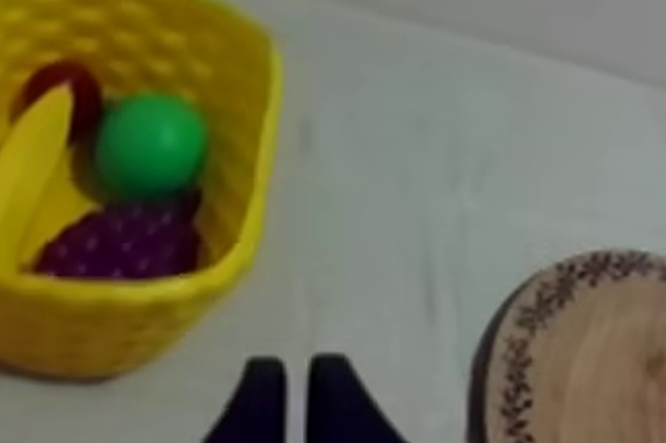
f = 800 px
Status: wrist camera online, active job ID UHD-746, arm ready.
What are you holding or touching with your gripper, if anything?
I don't appear to be holding or touching anything.
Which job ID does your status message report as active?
UHD-746
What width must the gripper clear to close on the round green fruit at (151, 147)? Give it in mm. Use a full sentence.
To fit around the round green fruit at (151, 147), the fingers should spread 62 mm.
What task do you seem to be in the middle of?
I seem to be moving toy fruit between a basket and a round wooden board, though the direction isn't clear.
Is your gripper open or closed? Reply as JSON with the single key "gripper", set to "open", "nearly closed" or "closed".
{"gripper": "nearly closed"}
